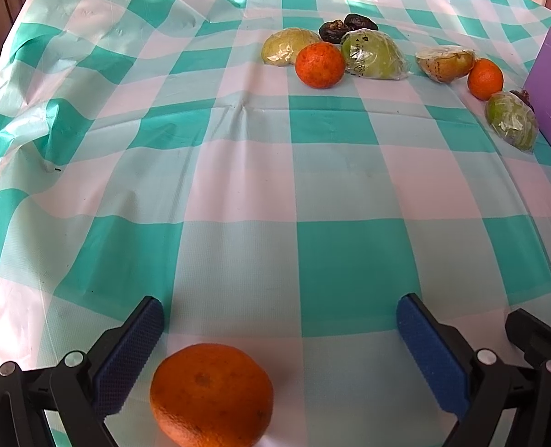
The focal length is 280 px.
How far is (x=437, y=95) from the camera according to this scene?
0.21 m

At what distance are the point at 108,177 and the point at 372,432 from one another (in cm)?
19.6

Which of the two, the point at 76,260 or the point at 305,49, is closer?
the point at 76,260

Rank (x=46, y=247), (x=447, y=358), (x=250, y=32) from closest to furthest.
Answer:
1. (x=447, y=358)
2. (x=46, y=247)
3. (x=250, y=32)

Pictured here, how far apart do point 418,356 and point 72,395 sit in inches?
4.36

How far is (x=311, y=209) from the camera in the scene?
0.14 metres

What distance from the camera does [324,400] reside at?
9.4cm

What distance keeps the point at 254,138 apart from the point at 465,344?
0.513 feet

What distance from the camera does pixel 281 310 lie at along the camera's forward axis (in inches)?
4.53

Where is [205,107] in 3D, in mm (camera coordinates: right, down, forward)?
(-53, -86, 193)

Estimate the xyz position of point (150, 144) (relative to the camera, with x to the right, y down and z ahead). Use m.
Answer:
(-0.085, -0.053, 0.172)

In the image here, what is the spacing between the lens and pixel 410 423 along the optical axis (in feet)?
0.28

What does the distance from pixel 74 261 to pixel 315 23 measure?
37.6cm

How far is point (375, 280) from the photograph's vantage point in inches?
4.76

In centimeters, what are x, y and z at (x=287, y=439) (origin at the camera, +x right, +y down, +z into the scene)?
(0.4, 8.3, 8.5)

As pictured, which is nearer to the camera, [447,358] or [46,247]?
[447,358]

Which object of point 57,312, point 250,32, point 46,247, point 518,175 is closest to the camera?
point 57,312

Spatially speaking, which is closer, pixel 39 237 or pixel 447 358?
pixel 447 358

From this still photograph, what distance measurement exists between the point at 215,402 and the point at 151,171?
136 millimetres

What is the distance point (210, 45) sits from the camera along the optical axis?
0.875 ft

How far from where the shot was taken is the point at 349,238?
133 millimetres

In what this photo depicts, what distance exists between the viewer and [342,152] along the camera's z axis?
0.539ft
